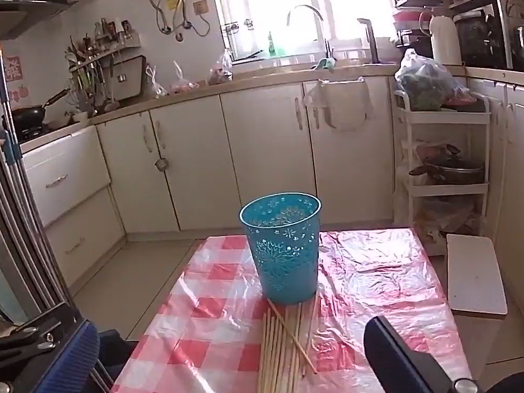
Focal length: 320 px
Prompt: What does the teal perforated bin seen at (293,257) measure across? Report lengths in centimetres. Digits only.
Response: 11.0

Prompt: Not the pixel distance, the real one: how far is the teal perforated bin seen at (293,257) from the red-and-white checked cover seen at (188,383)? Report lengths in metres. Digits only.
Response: 0.245

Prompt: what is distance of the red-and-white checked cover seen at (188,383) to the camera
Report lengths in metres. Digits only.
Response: 0.418

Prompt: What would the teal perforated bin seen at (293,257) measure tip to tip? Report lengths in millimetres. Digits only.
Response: 194

